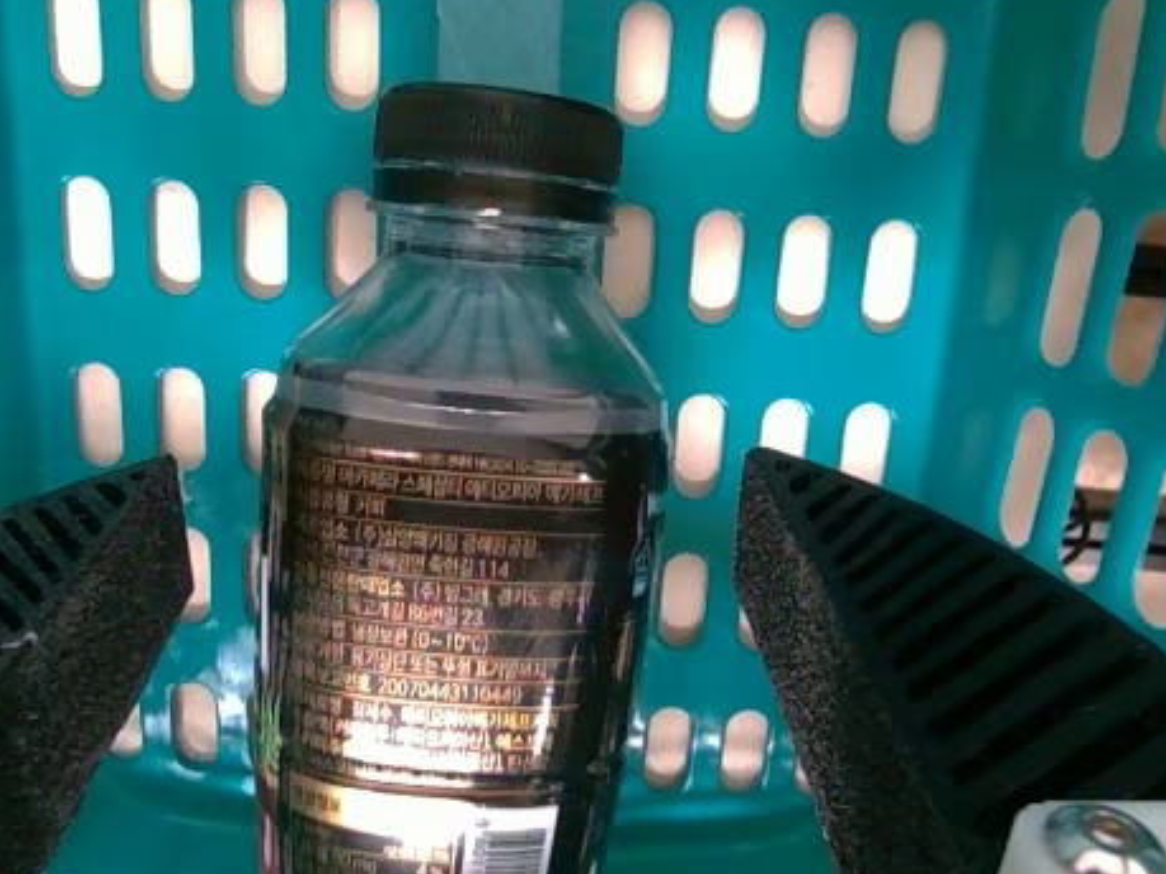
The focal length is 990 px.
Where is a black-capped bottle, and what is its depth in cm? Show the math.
Position in the image: (455, 705)
Endpoints: (261, 569), (649, 592)
Size in the image = sqrt((649 - 261)**2 + (592 - 569)**2) = 389 px
Real size ~ 6.1 cm
Depth = focal length * real size / size in the image = 990 * 6.1 / 389 = 15.5 cm
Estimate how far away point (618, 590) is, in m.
0.15
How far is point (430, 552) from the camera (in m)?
0.14
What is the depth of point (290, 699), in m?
0.16
